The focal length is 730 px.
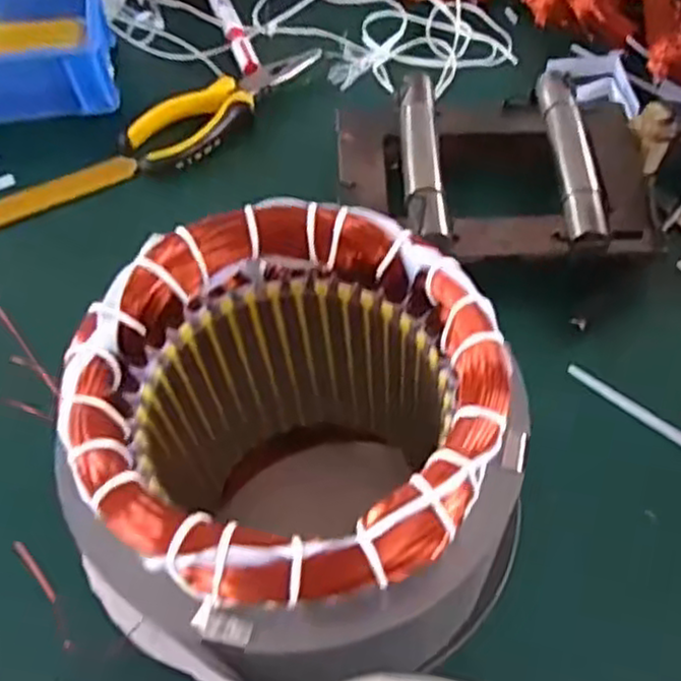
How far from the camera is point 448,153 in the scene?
0.508 m

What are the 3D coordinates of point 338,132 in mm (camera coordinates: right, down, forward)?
(1, -136, 500)

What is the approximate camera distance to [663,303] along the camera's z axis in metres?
0.455

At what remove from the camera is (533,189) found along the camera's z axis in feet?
1.686

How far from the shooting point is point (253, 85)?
21.88 inches

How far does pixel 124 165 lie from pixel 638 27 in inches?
15.59

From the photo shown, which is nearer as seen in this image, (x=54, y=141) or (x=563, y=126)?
(x=563, y=126)

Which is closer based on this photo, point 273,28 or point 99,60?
point 99,60

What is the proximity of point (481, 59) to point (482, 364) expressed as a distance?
0.423 meters

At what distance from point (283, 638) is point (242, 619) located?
0.014 m

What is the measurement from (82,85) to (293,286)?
0.346 metres

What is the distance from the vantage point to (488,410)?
20.9 centimetres

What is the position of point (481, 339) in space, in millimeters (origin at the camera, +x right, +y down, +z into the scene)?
(44, 0, 222)

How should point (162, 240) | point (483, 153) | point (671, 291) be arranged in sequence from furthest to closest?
point (483, 153) → point (671, 291) → point (162, 240)

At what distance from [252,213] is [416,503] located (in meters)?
0.123

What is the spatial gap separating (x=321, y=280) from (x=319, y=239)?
23mm

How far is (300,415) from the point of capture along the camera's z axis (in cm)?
36.4

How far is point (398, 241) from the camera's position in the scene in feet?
0.833

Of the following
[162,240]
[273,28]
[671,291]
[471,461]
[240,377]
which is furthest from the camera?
[273,28]

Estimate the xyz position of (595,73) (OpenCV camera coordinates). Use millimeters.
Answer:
(194, -201, 558)

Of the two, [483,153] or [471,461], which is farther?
[483,153]

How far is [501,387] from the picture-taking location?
0.214m

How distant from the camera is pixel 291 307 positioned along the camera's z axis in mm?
288
